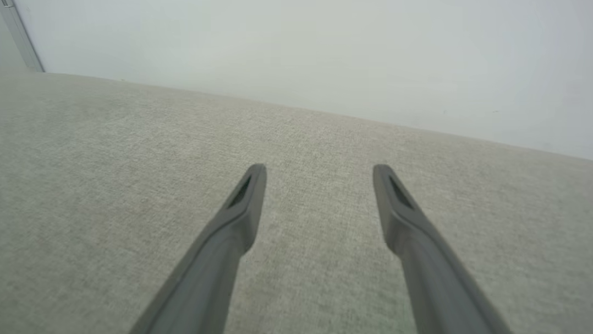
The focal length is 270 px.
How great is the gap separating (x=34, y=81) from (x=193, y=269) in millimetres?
502

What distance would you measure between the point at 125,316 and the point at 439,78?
448 mm

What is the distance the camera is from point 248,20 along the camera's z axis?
1.492 feet

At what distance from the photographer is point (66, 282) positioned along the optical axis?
0.125 metres

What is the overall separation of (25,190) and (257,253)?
0.160 metres

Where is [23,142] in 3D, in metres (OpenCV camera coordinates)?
(-0.225, -0.020, 0.225)

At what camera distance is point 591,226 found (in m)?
0.153

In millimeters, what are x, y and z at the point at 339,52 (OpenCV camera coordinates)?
(70, -187, 427)

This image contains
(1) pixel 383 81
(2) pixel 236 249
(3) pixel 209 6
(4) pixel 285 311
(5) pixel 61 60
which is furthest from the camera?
(5) pixel 61 60

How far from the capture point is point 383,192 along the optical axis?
91 mm

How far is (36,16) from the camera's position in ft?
2.070

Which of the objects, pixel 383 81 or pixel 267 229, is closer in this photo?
pixel 267 229

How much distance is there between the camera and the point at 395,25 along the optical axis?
1.242 ft

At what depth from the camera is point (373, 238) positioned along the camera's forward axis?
0.474ft

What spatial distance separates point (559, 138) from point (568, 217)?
1.042ft

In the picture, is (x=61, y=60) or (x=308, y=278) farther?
(x=61, y=60)

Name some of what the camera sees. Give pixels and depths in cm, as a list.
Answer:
- pale wall (349, 32): 40.7 cm

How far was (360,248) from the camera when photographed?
13.9 cm
